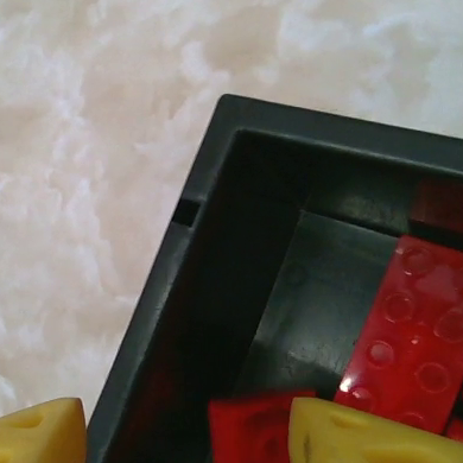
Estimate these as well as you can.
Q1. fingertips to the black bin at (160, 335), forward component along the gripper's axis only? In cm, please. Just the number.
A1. 3.5

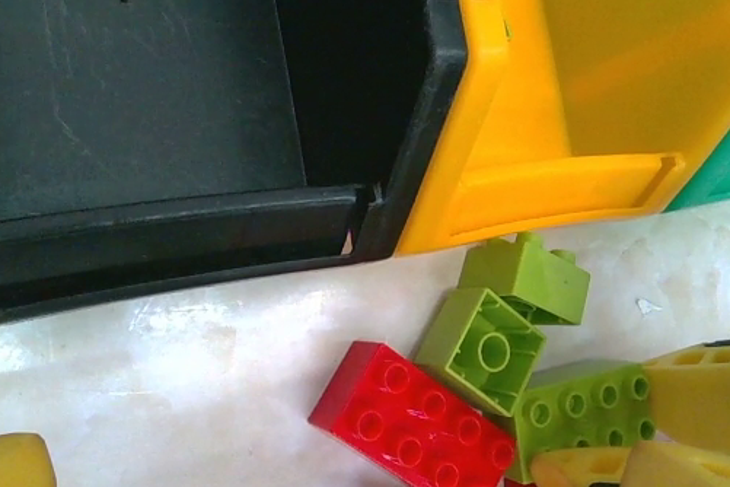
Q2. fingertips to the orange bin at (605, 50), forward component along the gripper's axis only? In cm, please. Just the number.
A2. 16.3

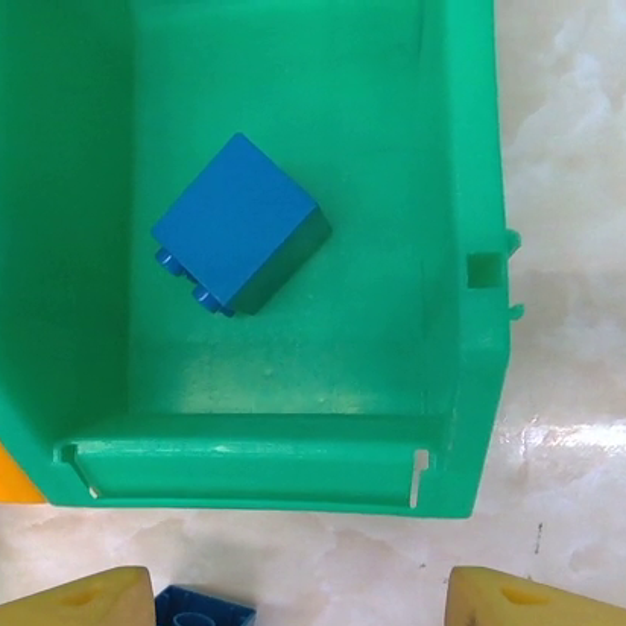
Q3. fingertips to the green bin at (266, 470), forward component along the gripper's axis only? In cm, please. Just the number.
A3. 6.1

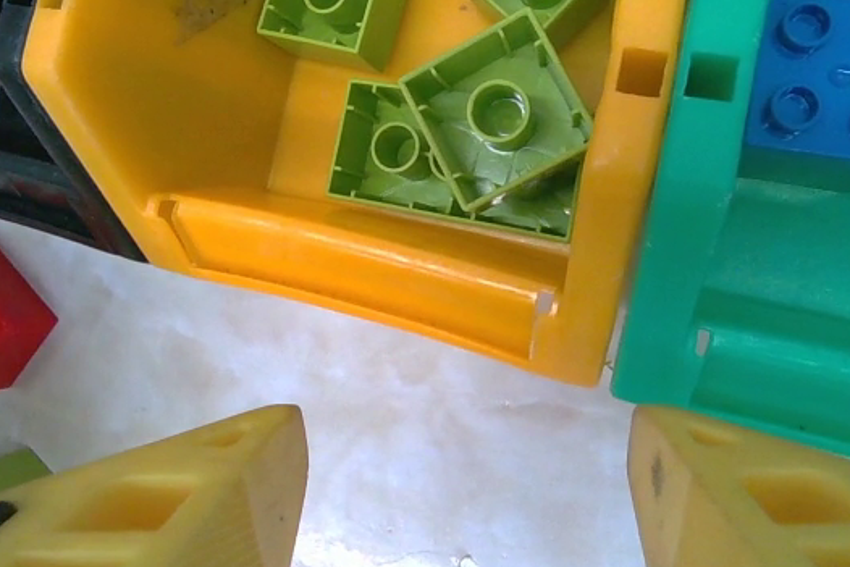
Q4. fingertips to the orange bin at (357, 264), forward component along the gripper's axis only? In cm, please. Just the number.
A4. 5.2

